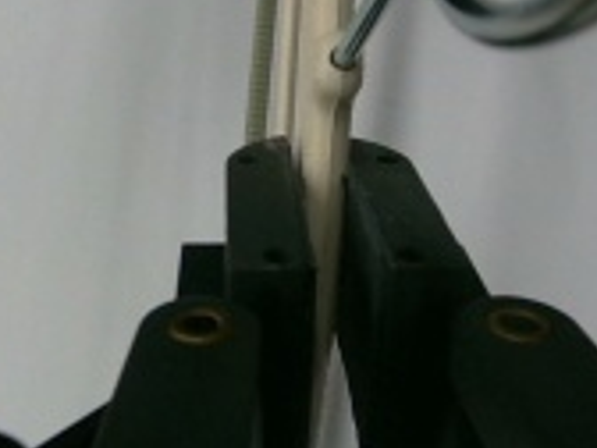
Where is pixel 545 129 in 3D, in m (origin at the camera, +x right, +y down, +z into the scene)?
(0.069, -0.027, 0.219)

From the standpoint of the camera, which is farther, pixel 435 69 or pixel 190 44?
pixel 190 44

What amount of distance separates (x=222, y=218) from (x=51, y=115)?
0.441ft

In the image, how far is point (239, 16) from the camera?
0.309 metres

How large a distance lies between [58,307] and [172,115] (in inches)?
3.53

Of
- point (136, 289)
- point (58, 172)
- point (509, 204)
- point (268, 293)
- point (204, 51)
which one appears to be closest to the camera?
point (268, 293)

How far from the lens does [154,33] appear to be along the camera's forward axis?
0.338 meters

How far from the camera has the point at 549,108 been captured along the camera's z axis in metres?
0.221

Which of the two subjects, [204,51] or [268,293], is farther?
[204,51]

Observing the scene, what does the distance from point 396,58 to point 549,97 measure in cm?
5.5

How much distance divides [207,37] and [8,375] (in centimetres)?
16.0

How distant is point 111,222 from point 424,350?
0.244 m

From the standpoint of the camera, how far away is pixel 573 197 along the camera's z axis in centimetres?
20.7

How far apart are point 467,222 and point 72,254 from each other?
169 millimetres

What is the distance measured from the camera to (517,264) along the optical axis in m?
0.209

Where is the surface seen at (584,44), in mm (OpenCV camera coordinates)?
(81, -52, 222)

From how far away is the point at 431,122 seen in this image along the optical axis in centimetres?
24.1

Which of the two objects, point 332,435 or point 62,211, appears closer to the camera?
point 332,435

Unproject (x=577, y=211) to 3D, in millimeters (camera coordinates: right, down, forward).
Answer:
(72, -4, 206)

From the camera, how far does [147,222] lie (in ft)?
0.971

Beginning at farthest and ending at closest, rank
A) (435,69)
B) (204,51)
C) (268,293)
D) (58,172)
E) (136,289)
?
(58,172) > (204,51) > (136,289) > (435,69) > (268,293)

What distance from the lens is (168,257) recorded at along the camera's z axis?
0.283m

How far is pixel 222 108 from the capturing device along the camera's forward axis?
29.6 centimetres
